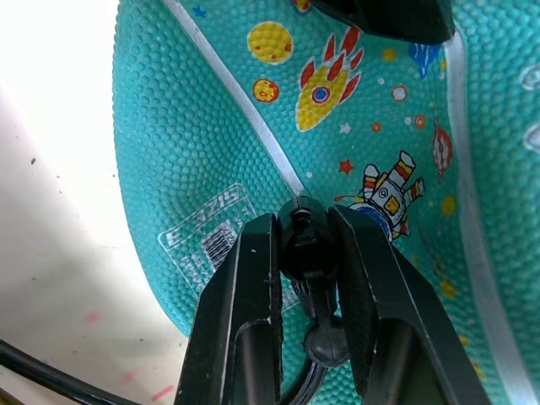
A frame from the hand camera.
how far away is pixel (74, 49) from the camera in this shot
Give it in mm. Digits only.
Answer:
169
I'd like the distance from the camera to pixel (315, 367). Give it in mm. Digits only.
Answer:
96
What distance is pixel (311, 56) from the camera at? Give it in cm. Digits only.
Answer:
9.3
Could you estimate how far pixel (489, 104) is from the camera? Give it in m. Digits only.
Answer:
0.070
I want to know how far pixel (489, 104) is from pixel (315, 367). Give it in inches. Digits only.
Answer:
3.2
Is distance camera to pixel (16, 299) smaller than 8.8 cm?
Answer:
Nope.
